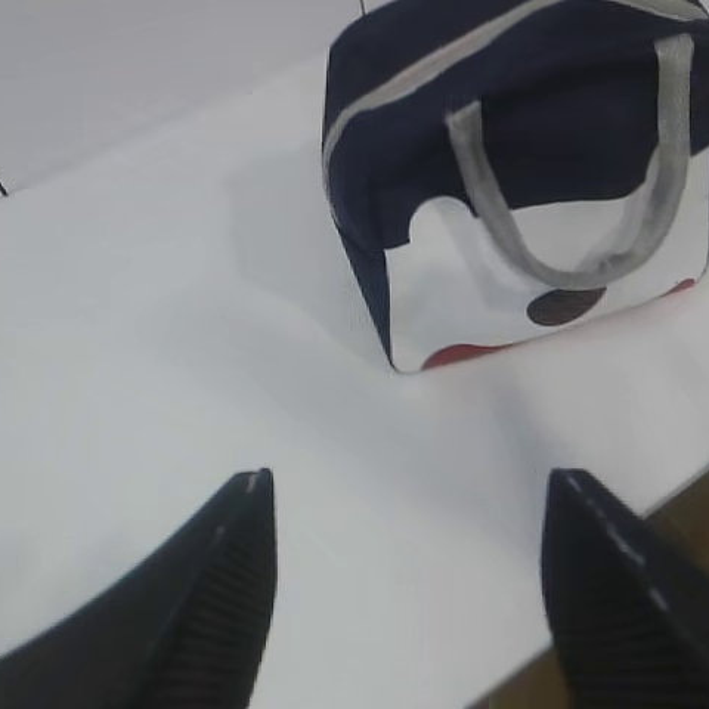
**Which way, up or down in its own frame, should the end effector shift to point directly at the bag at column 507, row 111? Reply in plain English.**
Go up.

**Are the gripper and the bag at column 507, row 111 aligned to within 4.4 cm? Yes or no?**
no

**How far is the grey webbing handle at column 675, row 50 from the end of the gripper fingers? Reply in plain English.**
Looks like 34.3 cm.

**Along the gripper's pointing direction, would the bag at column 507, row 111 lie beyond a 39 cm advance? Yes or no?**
no

